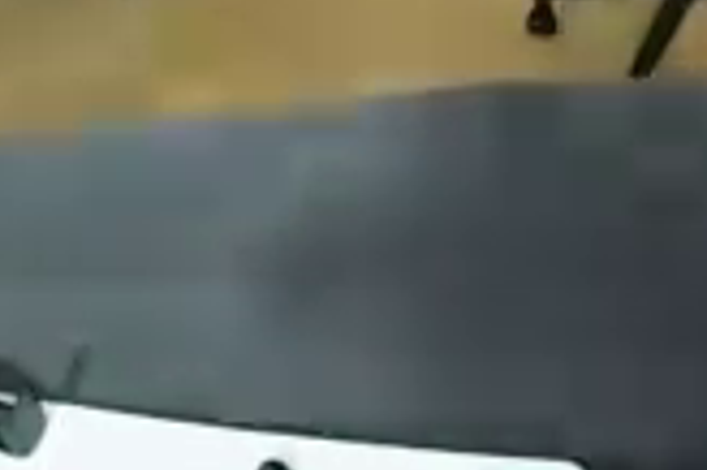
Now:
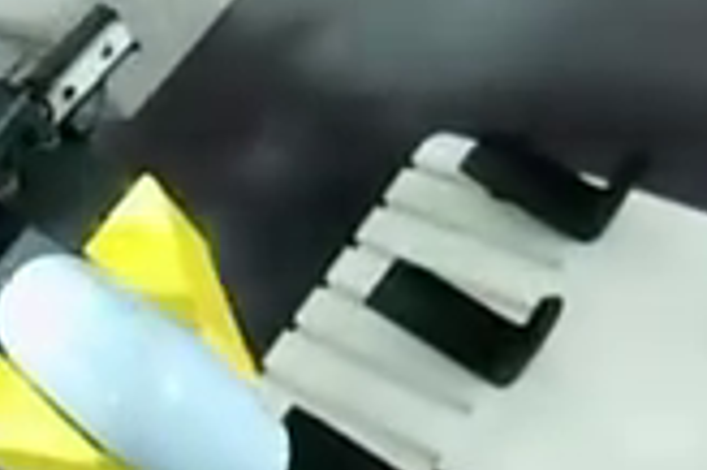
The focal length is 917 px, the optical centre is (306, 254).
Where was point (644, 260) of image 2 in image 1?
[63, 465]
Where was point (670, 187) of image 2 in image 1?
[94, 392]
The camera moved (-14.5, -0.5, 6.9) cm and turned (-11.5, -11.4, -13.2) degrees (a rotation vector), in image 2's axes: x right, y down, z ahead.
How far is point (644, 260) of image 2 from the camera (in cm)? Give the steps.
In image 1: (63, 465)
Lens distortion: too large to triangulate
Depth ≈ 29.1 cm
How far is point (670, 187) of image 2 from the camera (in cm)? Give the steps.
In image 1: (94, 392)
Lens distortion: too large to triangulate
Depth ≈ 31.2 cm
